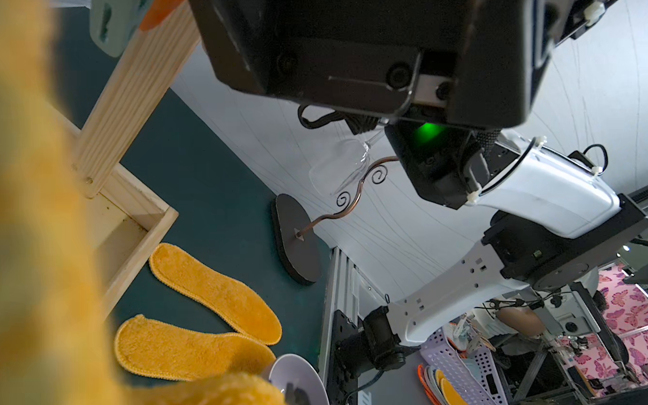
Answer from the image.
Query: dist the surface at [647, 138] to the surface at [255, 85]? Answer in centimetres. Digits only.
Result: 85.0
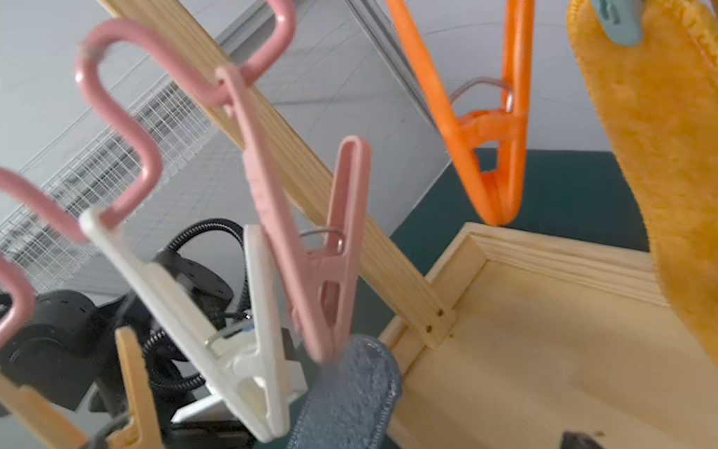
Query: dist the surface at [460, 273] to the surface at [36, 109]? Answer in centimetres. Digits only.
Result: 59.2
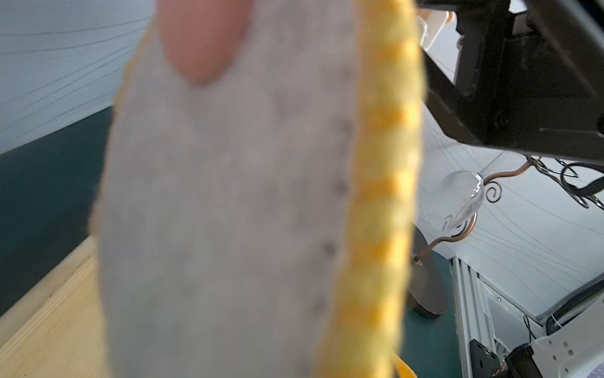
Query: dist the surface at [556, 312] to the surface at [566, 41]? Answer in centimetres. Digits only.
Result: 98.6
